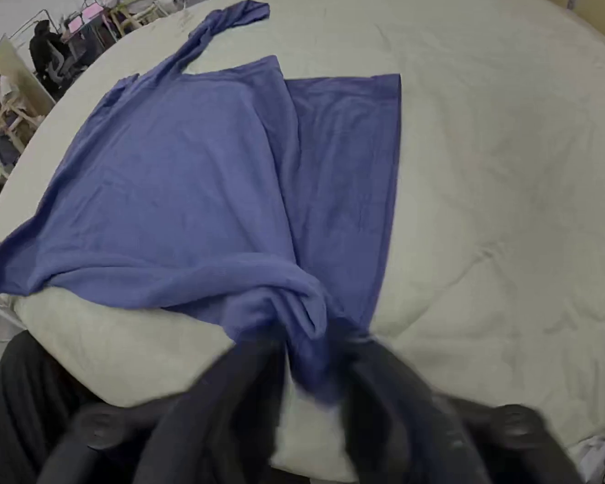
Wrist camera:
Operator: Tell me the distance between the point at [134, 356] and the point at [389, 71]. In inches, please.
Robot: Just about 14.7in.
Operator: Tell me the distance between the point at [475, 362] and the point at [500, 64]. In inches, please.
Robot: Just about 13.7in.
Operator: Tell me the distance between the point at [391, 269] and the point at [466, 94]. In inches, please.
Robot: Just about 8.2in.
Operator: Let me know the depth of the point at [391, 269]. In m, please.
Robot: About 0.157m.
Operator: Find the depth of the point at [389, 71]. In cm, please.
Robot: The point at [389, 71] sits about 23.8cm away.
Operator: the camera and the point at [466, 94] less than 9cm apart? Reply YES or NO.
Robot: NO
